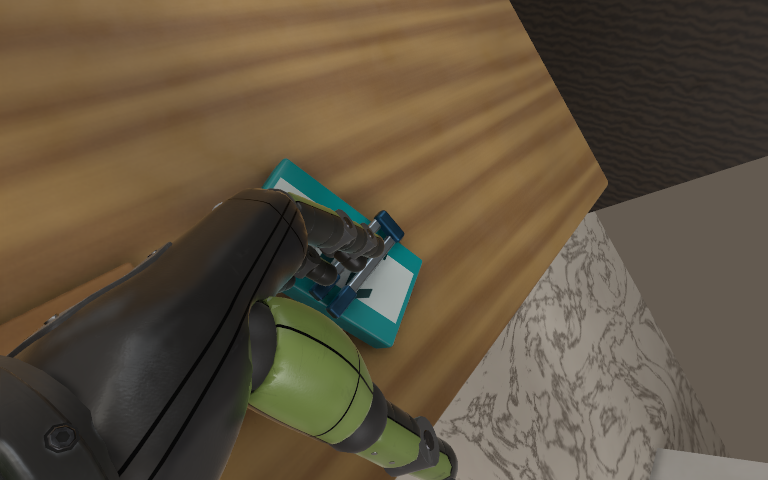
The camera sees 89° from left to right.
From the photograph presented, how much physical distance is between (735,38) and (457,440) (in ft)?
3.88

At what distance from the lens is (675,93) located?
2.779 feet

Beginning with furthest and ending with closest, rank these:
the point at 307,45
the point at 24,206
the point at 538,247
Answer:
1. the point at 538,247
2. the point at 307,45
3. the point at 24,206

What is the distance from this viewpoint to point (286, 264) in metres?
0.12

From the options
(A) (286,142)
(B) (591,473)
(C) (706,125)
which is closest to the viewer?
(A) (286,142)

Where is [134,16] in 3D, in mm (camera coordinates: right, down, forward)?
(-159, -142, 250)

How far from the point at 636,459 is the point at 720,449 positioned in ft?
3.22

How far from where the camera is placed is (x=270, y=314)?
0.10m

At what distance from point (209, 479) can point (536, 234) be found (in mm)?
428

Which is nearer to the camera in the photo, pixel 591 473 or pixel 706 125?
pixel 706 125

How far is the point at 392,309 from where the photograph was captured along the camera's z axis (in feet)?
0.91

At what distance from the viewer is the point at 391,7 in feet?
1.32

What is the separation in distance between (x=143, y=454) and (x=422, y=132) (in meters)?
0.35

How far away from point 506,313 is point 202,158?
296 mm

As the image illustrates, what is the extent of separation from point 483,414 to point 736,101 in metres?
1.06

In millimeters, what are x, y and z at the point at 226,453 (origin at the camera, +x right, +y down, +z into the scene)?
(-32, 43, 80)

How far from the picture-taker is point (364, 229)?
0.20 metres

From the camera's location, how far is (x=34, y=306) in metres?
0.19

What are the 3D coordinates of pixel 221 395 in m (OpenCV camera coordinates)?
(-0.031, 0.030, 0.075)

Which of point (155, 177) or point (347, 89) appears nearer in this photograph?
point (155, 177)

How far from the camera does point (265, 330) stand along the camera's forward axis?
9.4 centimetres

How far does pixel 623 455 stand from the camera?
1679 mm
